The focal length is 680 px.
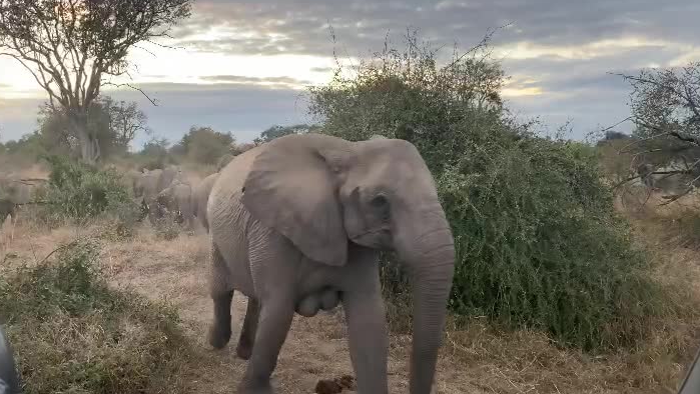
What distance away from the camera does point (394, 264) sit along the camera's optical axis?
7.56m

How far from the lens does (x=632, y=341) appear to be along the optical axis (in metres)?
7.16

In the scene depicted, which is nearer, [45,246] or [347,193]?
[347,193]

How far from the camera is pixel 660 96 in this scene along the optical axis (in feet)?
42.6

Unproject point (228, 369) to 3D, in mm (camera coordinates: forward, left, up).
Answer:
(5946, 1056, -1506)

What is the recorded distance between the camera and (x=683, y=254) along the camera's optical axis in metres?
11.1

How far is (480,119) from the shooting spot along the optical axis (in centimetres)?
796

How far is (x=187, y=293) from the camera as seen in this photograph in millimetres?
8598

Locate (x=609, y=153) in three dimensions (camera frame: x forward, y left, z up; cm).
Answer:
(1548, -588, 99)

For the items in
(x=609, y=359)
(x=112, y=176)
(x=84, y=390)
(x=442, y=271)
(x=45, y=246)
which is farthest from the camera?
(x=112, y=176)

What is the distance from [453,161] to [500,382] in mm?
2583

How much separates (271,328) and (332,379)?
1525 millimetres

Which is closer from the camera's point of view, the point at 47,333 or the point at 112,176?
the point at 47,333

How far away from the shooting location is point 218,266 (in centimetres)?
568

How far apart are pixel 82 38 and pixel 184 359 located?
1663cm

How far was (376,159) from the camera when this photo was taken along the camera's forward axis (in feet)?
13.1

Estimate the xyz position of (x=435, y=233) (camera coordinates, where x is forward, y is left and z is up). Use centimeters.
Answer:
(369, -46, -20)

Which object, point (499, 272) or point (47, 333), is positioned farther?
point (499, 272)

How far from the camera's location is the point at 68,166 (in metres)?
15.6

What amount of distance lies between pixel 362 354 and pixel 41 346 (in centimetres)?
239

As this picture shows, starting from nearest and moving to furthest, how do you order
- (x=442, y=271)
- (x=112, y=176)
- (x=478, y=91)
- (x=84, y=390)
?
(x=442, y=271)
(x=84, y=390)
(x=478, y=91)
(x=112, y=176)

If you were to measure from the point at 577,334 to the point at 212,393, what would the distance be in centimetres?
381

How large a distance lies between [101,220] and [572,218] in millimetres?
9078
